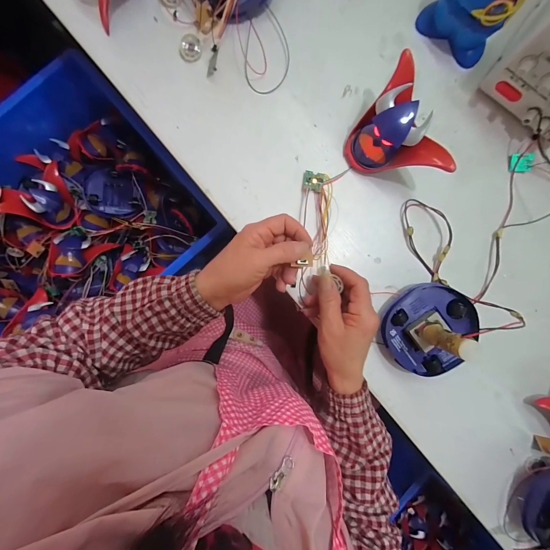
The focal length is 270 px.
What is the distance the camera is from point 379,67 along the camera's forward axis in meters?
0.352

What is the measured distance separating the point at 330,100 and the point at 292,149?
3.17 inches

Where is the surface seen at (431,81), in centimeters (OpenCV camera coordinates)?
(20.3, -25.1, 35.5)

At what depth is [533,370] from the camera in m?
0.368

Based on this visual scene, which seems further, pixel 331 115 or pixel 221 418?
pixel 331 115

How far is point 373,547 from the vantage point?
28.8 centimetres

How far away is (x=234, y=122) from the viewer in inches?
13.76

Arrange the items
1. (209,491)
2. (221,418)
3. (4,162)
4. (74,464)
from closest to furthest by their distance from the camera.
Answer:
(74,464) < (209,491) < (221,418) < (4,162)

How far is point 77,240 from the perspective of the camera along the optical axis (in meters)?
0.527

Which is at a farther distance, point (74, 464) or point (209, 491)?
point (209, 491)

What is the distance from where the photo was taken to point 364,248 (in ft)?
1.173

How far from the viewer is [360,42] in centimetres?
35.3

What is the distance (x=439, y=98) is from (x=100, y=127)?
576mm

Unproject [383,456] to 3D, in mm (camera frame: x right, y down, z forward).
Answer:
(127, 212, 319)

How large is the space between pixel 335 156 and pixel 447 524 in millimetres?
882

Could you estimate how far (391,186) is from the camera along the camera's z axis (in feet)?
1.162

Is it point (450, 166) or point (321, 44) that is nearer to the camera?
point (450, 166)

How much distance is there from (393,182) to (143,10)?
380 millimetres

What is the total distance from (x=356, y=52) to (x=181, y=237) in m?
0.415

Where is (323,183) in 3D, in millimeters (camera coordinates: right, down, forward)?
(62, -117, 349)

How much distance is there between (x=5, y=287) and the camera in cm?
54.7

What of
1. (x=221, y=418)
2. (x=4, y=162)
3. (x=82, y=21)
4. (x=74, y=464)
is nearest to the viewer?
(x=74, y=464)

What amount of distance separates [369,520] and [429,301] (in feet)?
0.839
